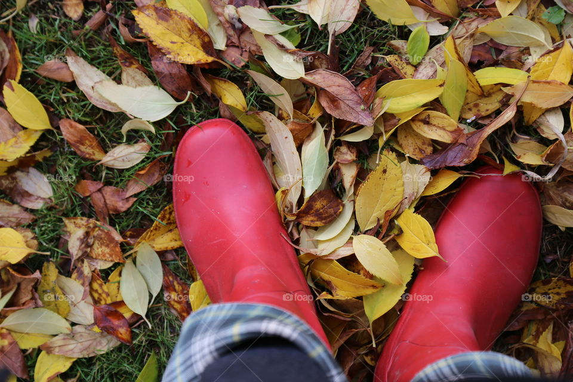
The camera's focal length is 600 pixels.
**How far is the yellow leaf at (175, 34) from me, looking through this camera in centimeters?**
57.5 cm

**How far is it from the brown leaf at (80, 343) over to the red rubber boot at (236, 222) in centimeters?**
21.1 cm

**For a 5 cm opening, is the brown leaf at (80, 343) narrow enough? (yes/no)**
yes

